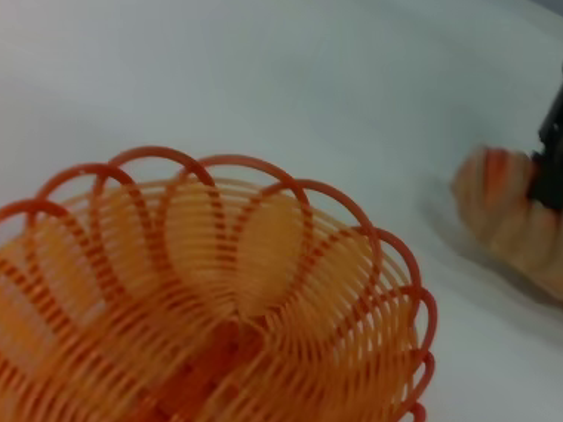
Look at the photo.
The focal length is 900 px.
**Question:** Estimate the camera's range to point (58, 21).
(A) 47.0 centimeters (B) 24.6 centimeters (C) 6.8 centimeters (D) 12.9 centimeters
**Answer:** A

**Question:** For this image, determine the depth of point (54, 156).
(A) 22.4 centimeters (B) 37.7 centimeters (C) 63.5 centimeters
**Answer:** B

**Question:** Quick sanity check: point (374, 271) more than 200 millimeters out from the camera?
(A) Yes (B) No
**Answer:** A

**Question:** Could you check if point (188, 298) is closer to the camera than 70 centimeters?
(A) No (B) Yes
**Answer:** B

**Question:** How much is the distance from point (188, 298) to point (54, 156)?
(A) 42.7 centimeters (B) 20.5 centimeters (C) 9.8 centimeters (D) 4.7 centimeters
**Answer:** C

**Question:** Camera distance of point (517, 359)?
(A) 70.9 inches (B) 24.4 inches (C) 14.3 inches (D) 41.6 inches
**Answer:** C

